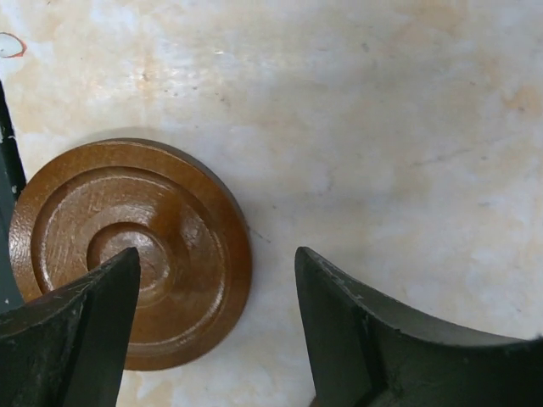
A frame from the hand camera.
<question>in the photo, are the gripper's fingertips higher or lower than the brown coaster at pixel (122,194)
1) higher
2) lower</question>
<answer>2</answer>
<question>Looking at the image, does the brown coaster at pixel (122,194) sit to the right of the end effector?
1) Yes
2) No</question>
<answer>2</answer>
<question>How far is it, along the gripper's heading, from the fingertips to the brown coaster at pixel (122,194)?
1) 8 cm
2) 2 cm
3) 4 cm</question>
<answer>2</answer>
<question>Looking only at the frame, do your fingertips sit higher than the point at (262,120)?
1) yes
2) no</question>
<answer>2</answer>
